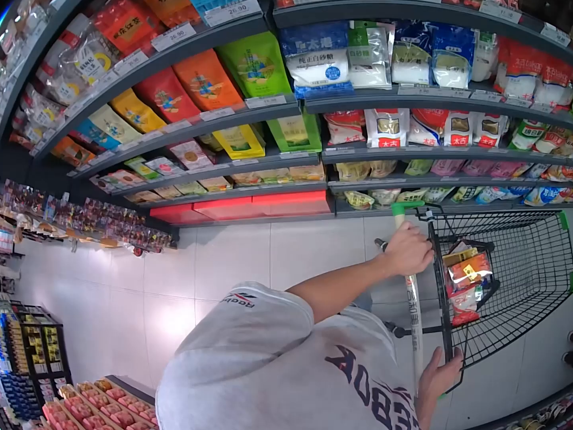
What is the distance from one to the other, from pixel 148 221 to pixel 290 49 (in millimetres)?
1412

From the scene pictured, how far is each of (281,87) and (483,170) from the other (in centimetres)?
99.6

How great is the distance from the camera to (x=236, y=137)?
80.5 centimetres

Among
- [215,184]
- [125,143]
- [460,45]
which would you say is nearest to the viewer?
[460,45]

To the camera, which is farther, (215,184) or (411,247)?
(215,184)

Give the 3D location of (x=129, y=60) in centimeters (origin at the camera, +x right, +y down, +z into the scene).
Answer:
(-35.8, -34.6, 38.2)

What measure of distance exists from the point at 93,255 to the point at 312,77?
110.38 inches

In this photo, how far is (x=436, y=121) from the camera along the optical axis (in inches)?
26.97

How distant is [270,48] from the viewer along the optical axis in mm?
450

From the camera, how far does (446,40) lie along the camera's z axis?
386 mm

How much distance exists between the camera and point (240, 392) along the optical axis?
0.459 feet

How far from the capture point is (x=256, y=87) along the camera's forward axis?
1.834ft

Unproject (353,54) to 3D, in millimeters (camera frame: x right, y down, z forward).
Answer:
(150, -393, 486)

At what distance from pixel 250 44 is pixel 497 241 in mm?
1213

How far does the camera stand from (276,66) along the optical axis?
1.630ft

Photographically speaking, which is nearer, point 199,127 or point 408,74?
point 408,74

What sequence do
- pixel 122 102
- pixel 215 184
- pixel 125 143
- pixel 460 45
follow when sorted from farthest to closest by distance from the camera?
pixel 215 184 > pixel 125 143 > pixel 122 102 > pixel 460 45

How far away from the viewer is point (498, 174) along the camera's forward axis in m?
0.844

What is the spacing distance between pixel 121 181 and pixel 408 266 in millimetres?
1265

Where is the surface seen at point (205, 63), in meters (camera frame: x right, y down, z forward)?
(-0.199, -0.357, 0.476)

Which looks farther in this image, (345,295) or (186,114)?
(186,114)

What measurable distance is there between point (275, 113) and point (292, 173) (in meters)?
0.468

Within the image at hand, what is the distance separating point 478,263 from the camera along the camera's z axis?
753 millimetres
